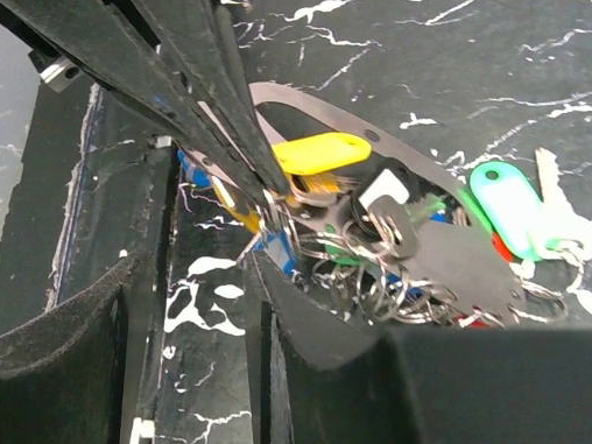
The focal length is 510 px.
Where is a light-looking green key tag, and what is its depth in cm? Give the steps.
Location: (502, 191)
Endpoints: (491, 224), (538, 194)
Apparent size = √((538 - 491)² + (224 - 194)²) = 56 px
Physical size ≈ 2.4 cm
Depth = focal length · physical size / apparent size = 510 · 2.4 / 56 = 21.9 cm
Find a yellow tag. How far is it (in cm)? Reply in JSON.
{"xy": [314, 154], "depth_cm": 17.5}
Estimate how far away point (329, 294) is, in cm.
23.5
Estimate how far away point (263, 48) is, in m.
0.314
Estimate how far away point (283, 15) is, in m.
0.319
